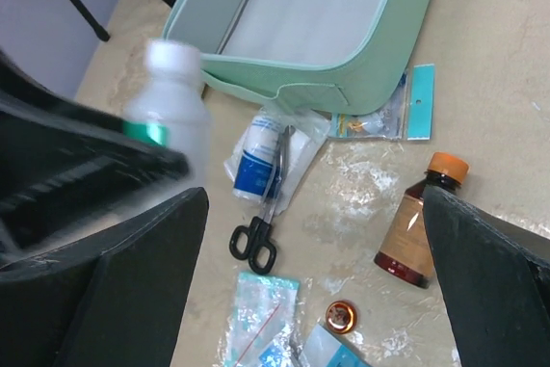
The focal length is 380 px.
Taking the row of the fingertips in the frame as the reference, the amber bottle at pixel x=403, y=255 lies below it.
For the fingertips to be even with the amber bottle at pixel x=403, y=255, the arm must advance 3.3 cm.
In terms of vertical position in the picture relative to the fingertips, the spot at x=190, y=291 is further down.
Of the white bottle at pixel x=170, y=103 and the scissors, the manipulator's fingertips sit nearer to the white bottle.
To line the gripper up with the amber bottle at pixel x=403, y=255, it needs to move 6.4 cm to the right.
